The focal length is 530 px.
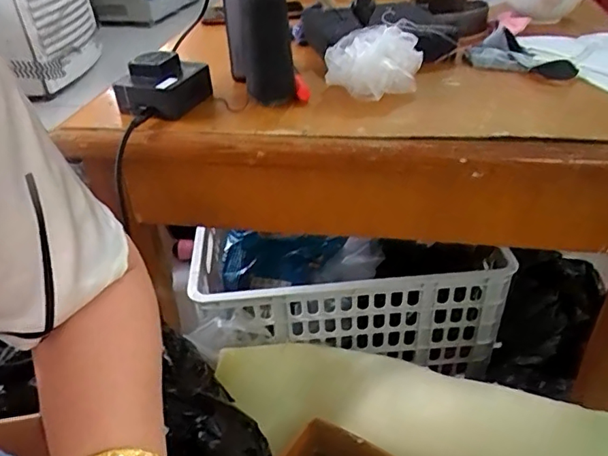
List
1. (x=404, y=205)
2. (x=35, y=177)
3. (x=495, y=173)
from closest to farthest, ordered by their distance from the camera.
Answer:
1. (x=35, y=177)
2. (x=495, y=173)
3. (x=404, y=205)

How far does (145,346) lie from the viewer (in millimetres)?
330

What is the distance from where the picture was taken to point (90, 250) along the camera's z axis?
311 millimetres

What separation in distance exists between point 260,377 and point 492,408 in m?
0.33

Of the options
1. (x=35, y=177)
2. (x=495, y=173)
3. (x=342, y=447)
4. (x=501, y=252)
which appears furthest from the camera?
(x=501, y=252)

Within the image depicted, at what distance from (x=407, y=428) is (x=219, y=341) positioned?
0.965ft

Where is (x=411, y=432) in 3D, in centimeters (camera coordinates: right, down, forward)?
(15.1, 28.7, 74.3)

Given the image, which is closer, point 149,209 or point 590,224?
point 590,224

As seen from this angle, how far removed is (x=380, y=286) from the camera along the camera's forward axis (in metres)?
0.76

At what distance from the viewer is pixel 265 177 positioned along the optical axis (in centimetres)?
50.3

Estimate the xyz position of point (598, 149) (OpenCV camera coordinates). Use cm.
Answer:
(24.6, -6.6, 44.3)

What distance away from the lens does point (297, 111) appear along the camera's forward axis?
1.703 ft

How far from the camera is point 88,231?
310 millimetres

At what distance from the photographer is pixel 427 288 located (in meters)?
0.78

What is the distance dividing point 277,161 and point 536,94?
0.29 metres

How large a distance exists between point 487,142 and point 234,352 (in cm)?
50.7

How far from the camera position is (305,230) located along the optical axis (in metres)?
0.54

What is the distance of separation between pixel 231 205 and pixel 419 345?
455 mm

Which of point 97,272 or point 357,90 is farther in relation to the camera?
point 357,90

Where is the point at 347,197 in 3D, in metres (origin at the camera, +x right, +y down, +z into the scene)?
(0.041, -0.029, 0.501)

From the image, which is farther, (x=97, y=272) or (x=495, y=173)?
(x=495, y=173)

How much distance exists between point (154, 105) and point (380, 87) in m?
0.23

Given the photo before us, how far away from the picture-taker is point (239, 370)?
787 mm
